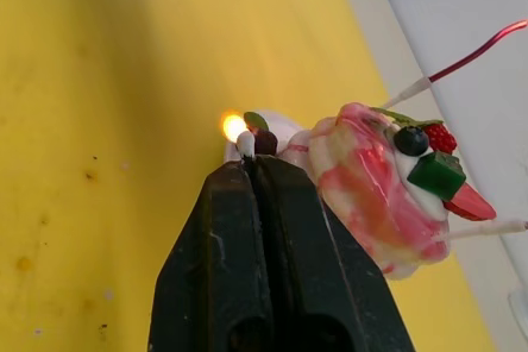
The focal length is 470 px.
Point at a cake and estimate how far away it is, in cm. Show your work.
Position in the image: (371, 187)
Endpoints: (338, 113), (445, 234)
Size in the image = sqrt((445 - 338)**2 + (234 - 113)**2) = 162 px
Actual size ~ 6.9 cm
Depth = focal length * actual size / size in the image = 470 * 6.9 / 162 = 20.0 cm
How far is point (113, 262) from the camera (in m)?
0.16
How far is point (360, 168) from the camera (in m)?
0.19
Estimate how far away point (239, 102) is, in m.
0.27
